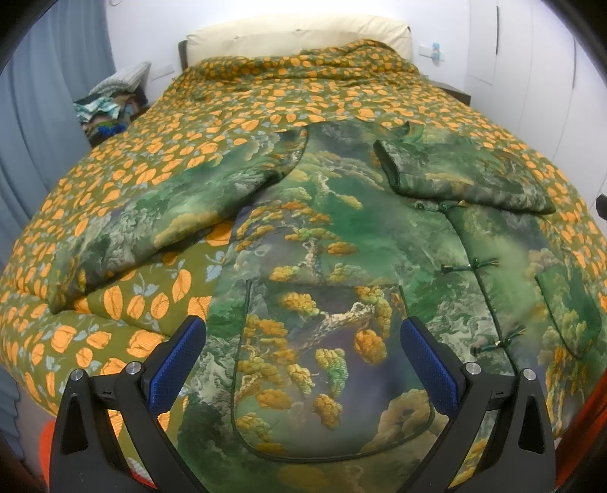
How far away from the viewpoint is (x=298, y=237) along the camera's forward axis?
23.4cm

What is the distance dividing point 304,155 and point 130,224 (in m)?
0.27

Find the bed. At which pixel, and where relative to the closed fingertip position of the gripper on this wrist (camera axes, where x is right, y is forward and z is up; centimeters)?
(159, 151), offset (-37.3, 35.8, 29.7)

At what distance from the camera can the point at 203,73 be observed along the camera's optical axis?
1.03 meters

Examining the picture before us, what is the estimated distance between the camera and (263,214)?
0.842ft

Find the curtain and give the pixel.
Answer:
(45,113)

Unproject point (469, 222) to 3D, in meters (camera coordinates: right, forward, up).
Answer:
(0.212, 0.241, 0.037)

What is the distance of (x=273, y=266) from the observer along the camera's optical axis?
205 mm

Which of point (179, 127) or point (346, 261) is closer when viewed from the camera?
point (346, 261)

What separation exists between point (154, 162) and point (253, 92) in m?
0.56

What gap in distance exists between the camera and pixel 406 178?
0.27 metres

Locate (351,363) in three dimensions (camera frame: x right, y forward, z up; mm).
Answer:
(35, 149, -79)

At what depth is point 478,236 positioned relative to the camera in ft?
0.74

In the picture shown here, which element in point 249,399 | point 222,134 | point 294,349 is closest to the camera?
point 249,399

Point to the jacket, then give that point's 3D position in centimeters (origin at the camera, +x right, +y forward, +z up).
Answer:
(341,247), at (3.9, 22.8, 0.5)

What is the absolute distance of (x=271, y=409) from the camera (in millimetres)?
125

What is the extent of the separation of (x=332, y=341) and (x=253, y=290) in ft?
0.25

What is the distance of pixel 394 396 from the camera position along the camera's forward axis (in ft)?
0.42

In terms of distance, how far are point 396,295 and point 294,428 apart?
13.5 cm

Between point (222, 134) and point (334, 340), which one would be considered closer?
point (334, 340)
